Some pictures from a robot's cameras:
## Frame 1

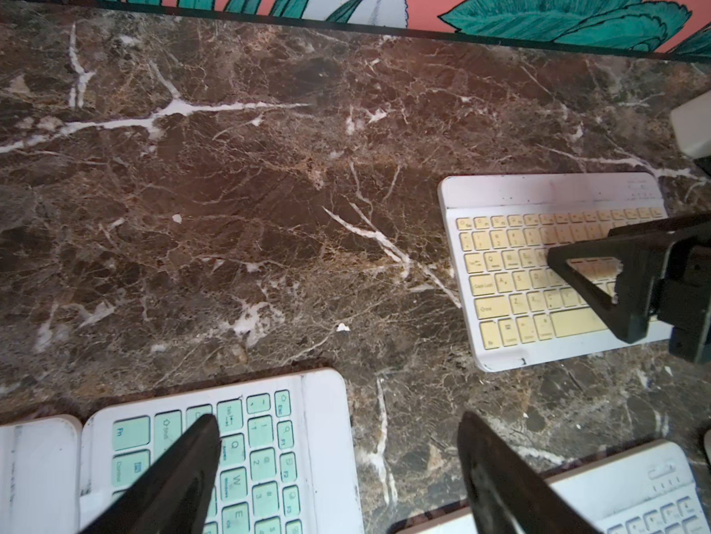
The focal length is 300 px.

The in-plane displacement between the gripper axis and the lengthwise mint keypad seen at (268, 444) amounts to 4.1 centimetres to the left and 8.6 centimetres down.
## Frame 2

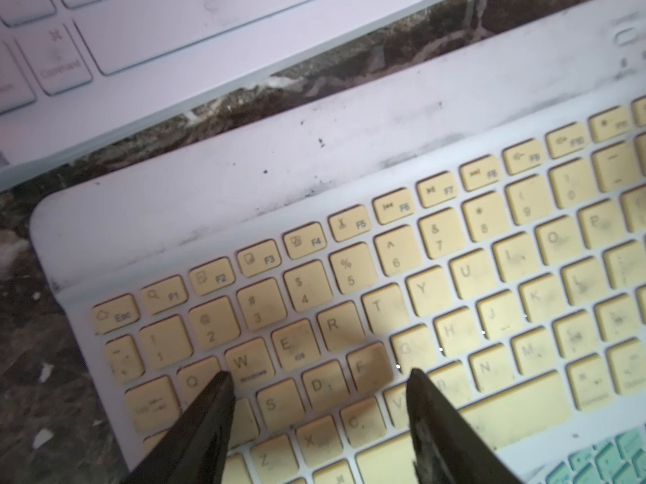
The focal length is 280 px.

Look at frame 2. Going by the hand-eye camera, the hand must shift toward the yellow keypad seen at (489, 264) up.
